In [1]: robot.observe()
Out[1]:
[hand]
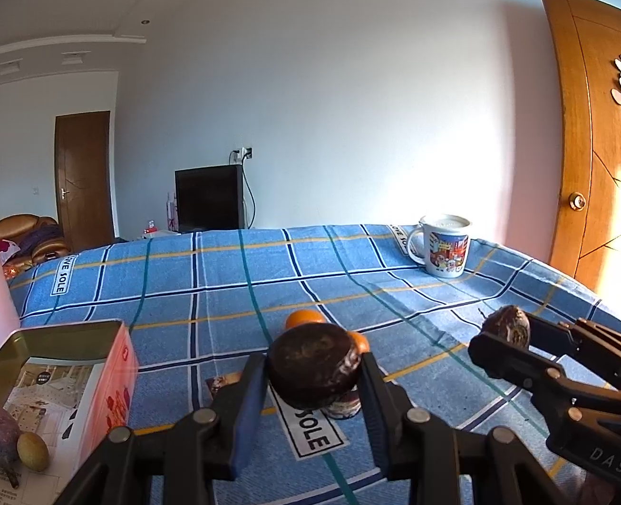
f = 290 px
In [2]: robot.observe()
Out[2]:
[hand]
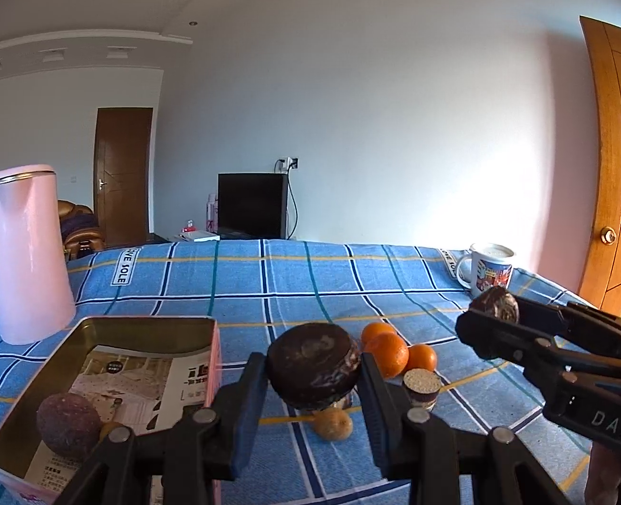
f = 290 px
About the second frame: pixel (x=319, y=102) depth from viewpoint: 163 cm
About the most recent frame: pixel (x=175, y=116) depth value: 316 cm
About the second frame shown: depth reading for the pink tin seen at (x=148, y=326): 25 cm
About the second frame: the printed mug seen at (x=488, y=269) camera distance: 46 cm
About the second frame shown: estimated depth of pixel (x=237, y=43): 213 cm
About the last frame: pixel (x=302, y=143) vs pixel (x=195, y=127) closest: pixel (x=302, y=143)
